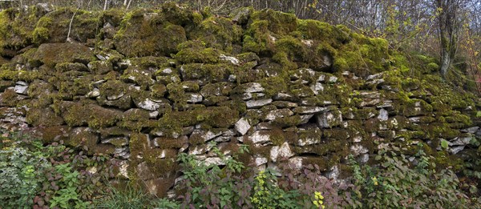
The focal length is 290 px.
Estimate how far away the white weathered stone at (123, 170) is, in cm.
327.1
